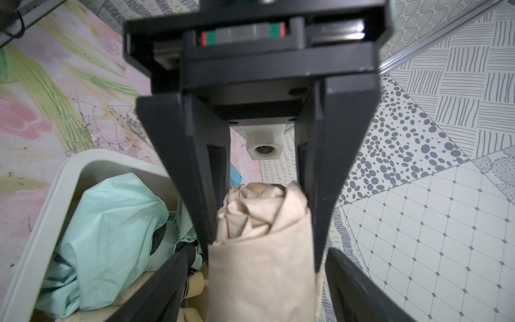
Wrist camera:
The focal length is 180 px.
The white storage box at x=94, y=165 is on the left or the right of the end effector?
left

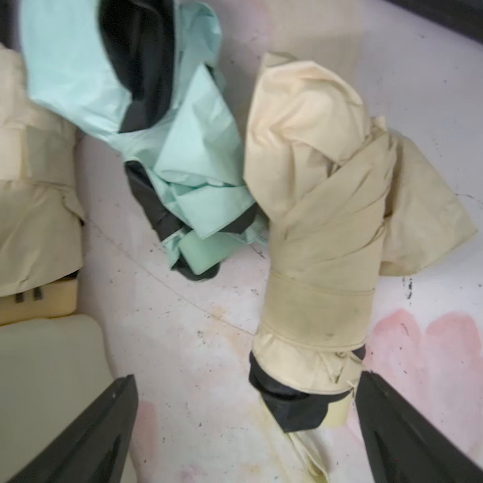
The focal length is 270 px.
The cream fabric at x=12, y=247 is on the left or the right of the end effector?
left

